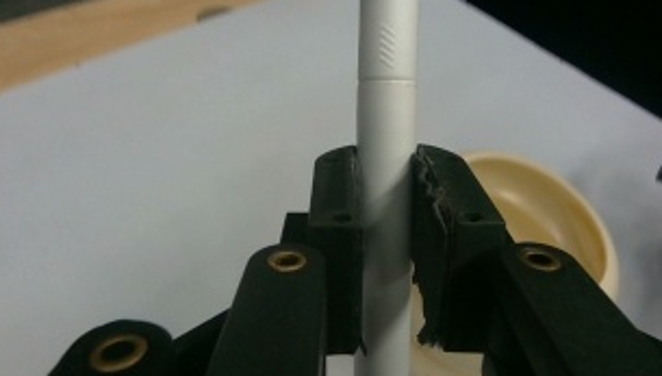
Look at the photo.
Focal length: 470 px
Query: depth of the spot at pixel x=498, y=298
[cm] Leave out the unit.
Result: 7.1
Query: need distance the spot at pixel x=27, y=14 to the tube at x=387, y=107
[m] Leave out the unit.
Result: 1.640
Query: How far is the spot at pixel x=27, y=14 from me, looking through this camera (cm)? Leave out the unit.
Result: 137.6
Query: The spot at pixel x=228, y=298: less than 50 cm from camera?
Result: yes
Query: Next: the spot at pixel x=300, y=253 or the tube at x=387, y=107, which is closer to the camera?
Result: spot at pixel x=300, y=253
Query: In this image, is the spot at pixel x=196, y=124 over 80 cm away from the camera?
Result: no
